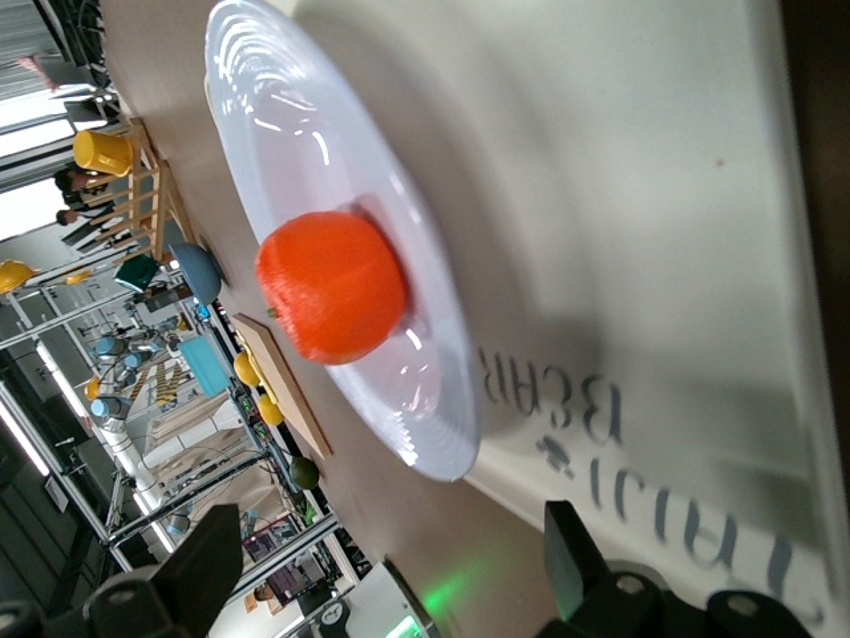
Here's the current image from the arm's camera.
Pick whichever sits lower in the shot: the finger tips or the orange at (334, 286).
the finger tips

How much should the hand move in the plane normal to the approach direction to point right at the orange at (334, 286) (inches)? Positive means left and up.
[1.1, 2.7]

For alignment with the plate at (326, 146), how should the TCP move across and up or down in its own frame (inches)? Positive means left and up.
[1.5, 5.2]

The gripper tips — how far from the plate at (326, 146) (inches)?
6.7

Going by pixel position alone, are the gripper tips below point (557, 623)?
no

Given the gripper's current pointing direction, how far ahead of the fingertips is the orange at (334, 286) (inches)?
2.5

